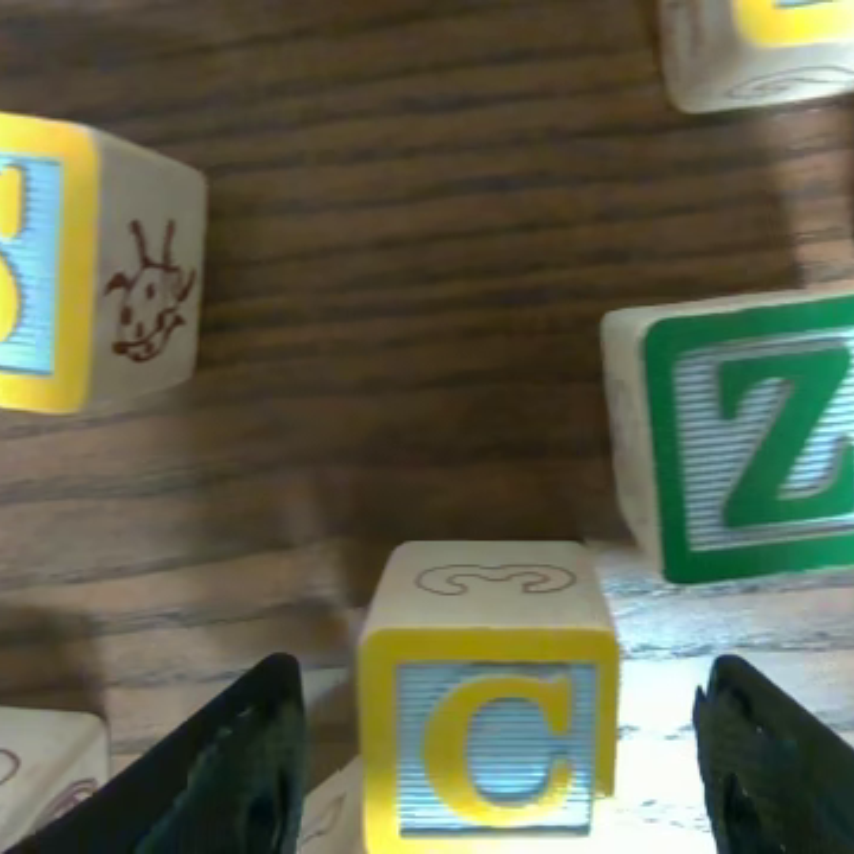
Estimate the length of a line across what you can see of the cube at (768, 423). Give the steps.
Physical span ≈ 3.0 cm
Edge pixels: (756, 297), (783, 571)
Apparent span = √((783 - 756)² + (571 - 297)²) = 275 px
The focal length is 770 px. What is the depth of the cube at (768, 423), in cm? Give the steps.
Distance from the camera = focal length × physical span / apparent span = 770 × 3.0 / 275 = 8.4 cm
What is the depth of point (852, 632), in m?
0.118
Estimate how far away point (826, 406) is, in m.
0.081
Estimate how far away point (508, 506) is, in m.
0.114
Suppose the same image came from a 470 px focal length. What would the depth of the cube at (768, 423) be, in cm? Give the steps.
Distance from the camera = focal length × physical span / apparent span = 470 × 3.0 / 275 = 5.1 cm
